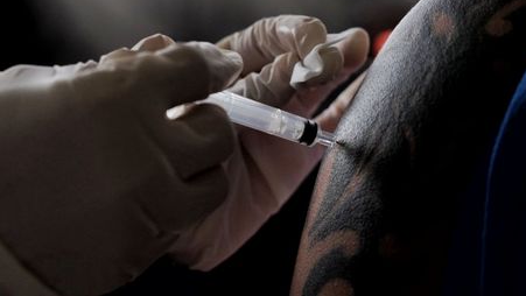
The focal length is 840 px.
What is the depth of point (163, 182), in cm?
29.2
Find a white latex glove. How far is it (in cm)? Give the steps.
Pixel: (267, 153)
Opposite edges: (207, 269), (321, 22)
Size in pixels = √((321 - 207)² + (269 - 22)²) = 272 px
Actual size ≈ 12.0 cm
Depth = focal length · actual size / size in pixels = 840 · 12.0 / 272 = 37.1 cm
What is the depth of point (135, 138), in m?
0.286
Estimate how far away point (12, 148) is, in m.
0.280
